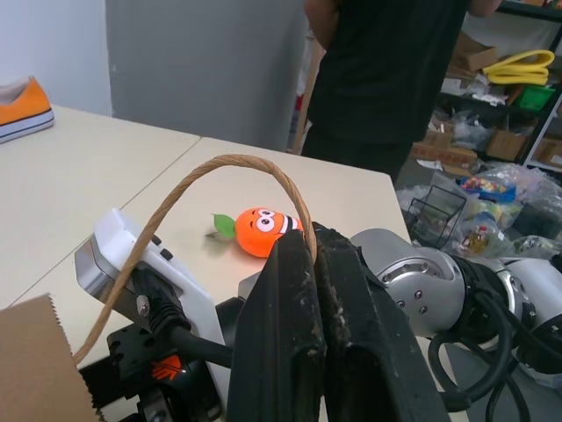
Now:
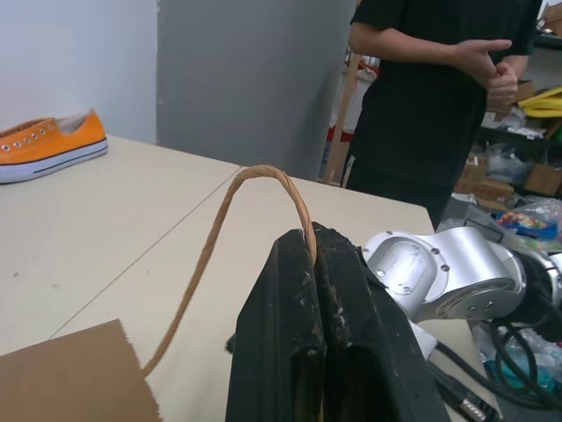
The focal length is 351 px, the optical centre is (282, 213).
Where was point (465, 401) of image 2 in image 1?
hidden
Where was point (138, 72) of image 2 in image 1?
[85, 36]
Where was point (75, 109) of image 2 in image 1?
[13, 77]
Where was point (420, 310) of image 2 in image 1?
hidden
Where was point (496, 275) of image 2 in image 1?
moved
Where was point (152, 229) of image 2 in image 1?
[103, 206]
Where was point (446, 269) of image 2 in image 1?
moved
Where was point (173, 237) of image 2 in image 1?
[126, 215]
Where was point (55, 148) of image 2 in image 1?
out of view
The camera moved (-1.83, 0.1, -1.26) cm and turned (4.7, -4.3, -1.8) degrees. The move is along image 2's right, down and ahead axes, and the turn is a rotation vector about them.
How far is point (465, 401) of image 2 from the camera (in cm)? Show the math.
Same point in image 1: hidden, so can't triangulate
Depth by eye ≈ 28.3 cm
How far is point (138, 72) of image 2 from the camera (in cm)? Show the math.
Same point in image 1: (85, 36)
Lens distortion: small
With the camera's turn undone = (85, 36) rotated by (-4.7, 4.3, 1.8) degrees = (129, 71)
Shift in x = 129 − 138 = -9 px, too small to triangulate
Depth by eye ≈ 90.0 cm
